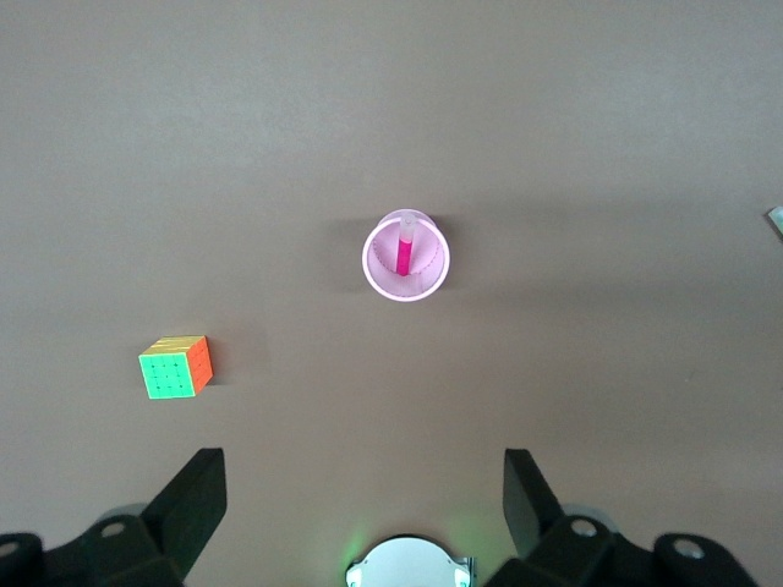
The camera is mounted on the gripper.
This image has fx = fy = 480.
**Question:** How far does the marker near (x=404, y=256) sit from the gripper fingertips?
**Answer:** around 39.2 cm

